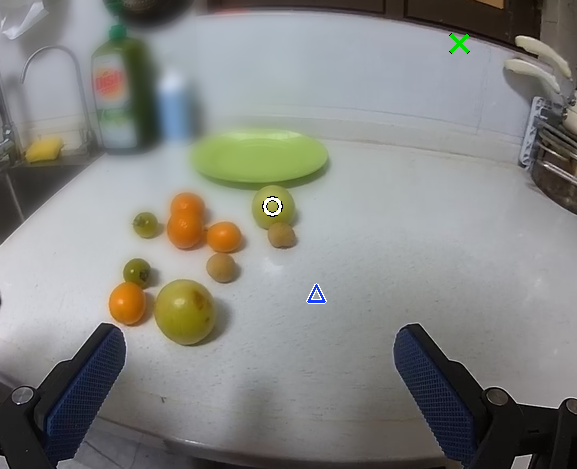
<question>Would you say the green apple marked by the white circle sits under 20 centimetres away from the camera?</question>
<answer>No.</answer>
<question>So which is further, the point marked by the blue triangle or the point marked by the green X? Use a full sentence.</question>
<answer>Of the two, the point marked by the blue triangle and the point marked by the green X, the farther is the point marked by the green X.</answer>
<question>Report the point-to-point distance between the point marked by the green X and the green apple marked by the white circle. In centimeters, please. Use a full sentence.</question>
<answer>The green apple marked by the white circle lies at a distance from the point marked by the green X of about 51.7 centimetres.</answer>
